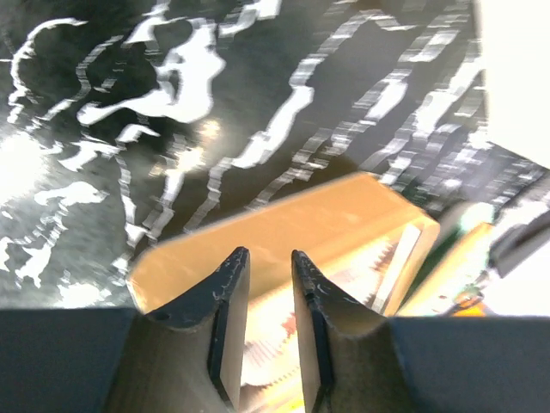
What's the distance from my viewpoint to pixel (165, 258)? That's 0.174 metres.
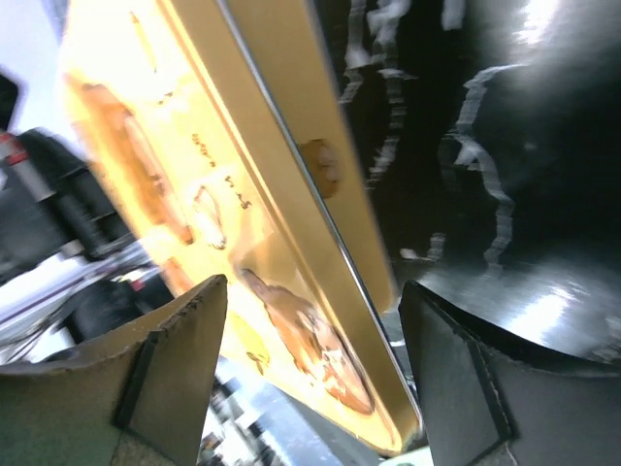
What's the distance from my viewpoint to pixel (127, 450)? That's 0.074 metres.
